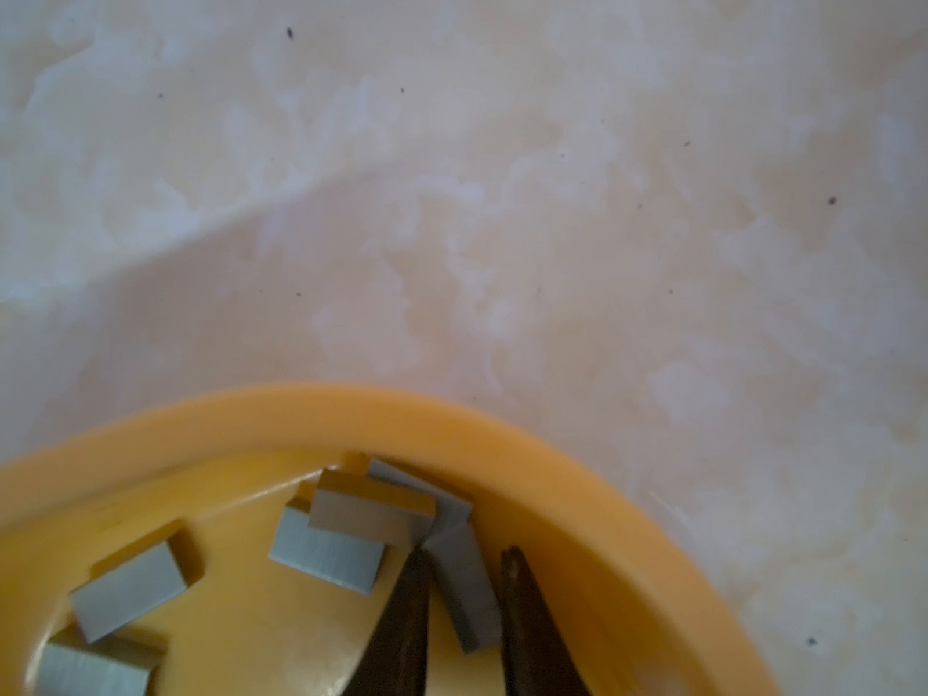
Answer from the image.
Is the pixel column number of the yellow tray at (298, 651) higher than that of the image's centre column?
No
Suppose a robot must pull the yellow tray at (298, 651), not push it, so it ends up further off-centre in the image. Which side of the yellow tray at (298, 651) should the gripper hold, left or right?
Left
